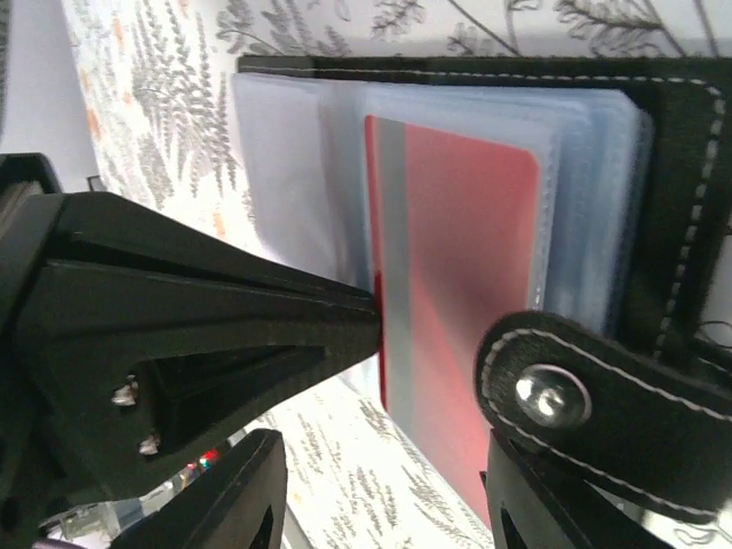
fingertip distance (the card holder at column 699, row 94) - 3 in
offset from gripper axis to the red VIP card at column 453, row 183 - 0 in right / 2 in up
